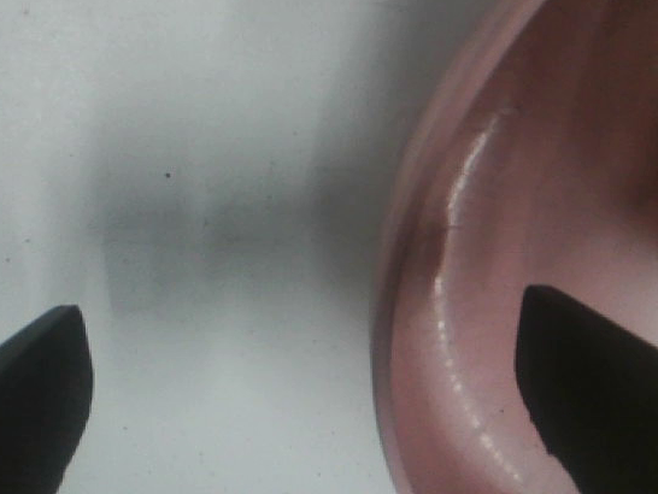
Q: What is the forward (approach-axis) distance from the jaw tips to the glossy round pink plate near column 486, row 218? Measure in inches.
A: Ignoring sideways offset, the glossy round pink plate near column 486, row 218 is ahead of the fingertips along the approach axis by 0.7in.
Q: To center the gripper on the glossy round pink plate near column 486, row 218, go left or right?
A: To grasp the glossy round pink plate near column 486, row 218, the jaws have to slide right.
